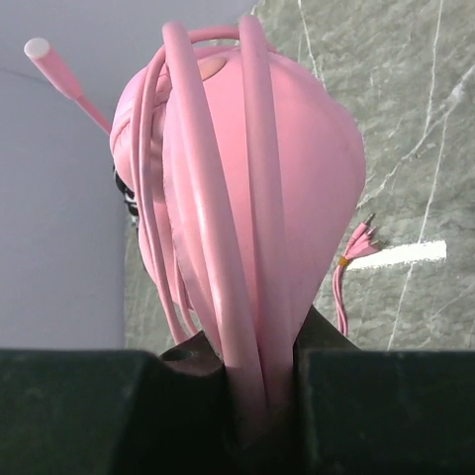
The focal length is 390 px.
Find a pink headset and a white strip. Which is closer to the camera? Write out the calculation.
Pink headset: pixel (239, 158), depth ≈ 8.1 cm
White strip: pixel (425, 251), depth ≈ 39.5 cm
Compare the depths: 8.1 < 39.5
Closer to the camera: pink headset
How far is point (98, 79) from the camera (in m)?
0.804
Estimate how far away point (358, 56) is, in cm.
47.0
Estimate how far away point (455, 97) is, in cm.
38.6
